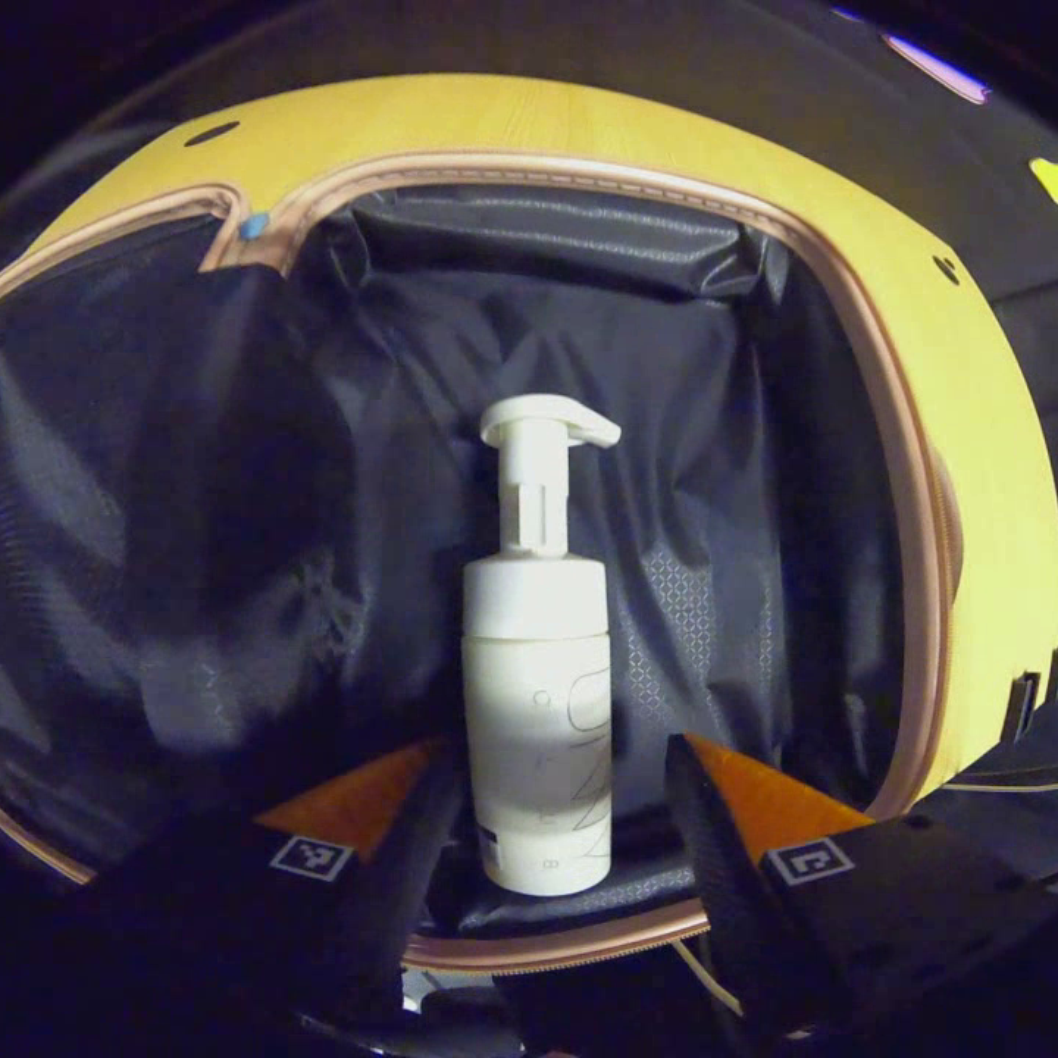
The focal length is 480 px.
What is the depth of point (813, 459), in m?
0.191
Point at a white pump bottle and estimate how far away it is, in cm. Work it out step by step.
Location: (534, 585)
Opposite edges: (463, 643), (608, 646)
Span in pixels = √((608 - 463)² + (646 - 643)²) = 145 px
Real span ≈ 3.8 cm
Depth = focal length × real span / span in pixels = 480 × 3.8 / 145 = 12.6 cm
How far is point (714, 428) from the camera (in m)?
0.202
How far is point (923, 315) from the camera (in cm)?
33.7
